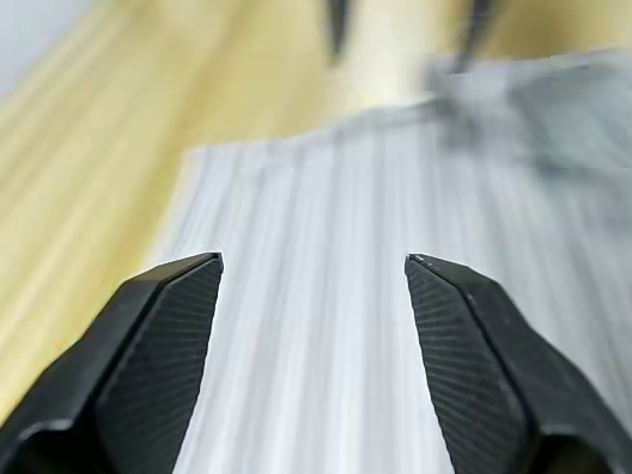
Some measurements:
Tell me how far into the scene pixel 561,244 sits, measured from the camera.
0.201 m
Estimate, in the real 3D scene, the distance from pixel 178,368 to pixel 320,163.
0.260 m
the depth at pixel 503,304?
0.066 m
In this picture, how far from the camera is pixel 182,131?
0.440 m
